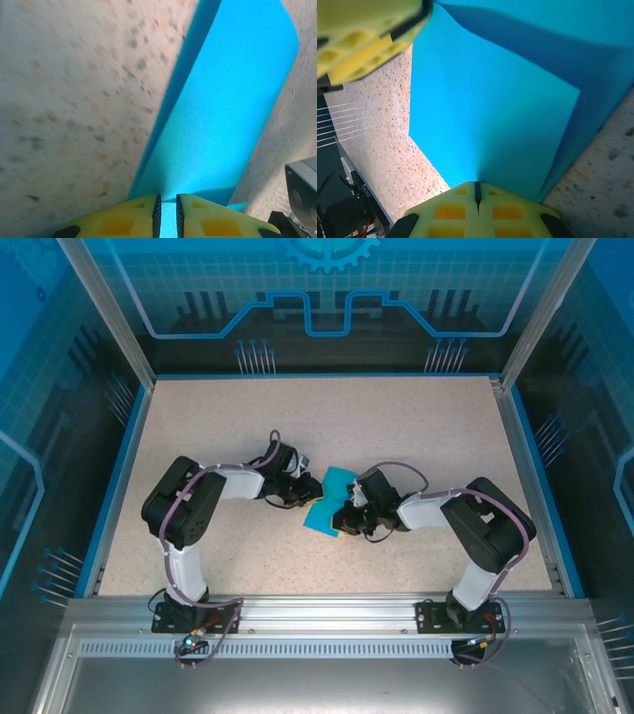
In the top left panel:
Distance of point (209, 193) relative to the paper located at (221, 118)?
A. 0.5 cm B. 4.8 cm C. 1.1 cm D. 2.3 cm
B. 4.8 cm
How far is point (250, 148) from point (145, 69)?
A. 11.7 cm B. 18.2 cm
A. 11.7 cm
Depth estimate for the paper located at (221, 118), please.
A. 6.5 cm B. 2.2 cm C. 3.8 cm D. 11.4 cm
D. 11.4 cm
Estimate depth: point (292, 100).
A. 20.3 cm B. 31.8 cm
A. 20.3 cm
Say the depth of point (145, 69).
A. 13.9 cm B. 7.0 cm C. 3.6 cm D. 1.8 cm
B. 7.0 cm
